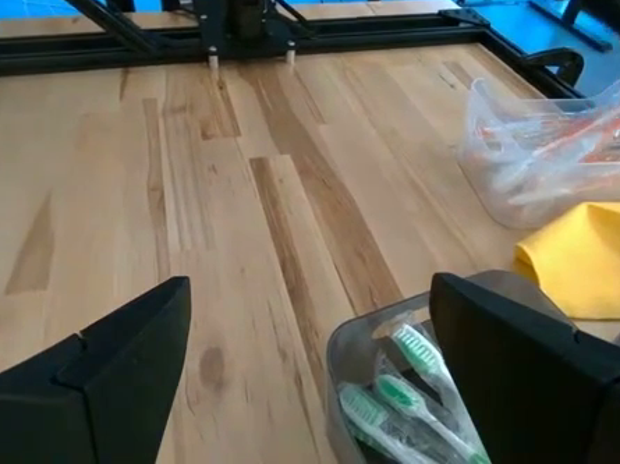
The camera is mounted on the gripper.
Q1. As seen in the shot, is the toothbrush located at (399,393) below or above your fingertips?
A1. The toothbrush located at (399,393) appears below the fingertips in the shot.

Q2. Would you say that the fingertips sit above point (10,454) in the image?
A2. Yes.

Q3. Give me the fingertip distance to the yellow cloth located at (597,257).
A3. Around 14.2 inches to the yellow cloth located at (597,257).

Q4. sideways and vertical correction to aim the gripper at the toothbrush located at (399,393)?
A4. About 2.3 inches right and 4.9 inches down.

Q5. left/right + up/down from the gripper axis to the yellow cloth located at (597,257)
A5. The sideways and vertical offset from the gripper's axis to the yellow cloth located at (597,257) is 9.9 inches right and 4.2 inches down.

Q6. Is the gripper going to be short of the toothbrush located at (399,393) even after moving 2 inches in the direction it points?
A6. yes

